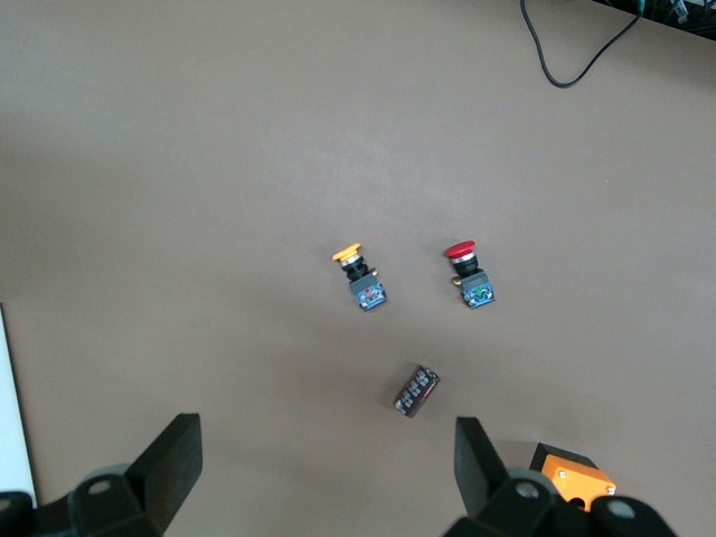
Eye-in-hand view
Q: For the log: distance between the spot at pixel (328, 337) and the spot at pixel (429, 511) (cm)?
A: Around 26.9 cm, point to point.
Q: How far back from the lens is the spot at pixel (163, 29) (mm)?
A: Approximately 544 mm.
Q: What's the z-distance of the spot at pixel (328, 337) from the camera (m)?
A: About 0.561 m from the camera.
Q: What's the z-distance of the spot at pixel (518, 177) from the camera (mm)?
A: Around 538 mm.
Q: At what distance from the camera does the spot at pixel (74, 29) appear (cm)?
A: Maybe 54.9 cm.
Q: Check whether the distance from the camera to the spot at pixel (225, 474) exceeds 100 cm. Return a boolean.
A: False
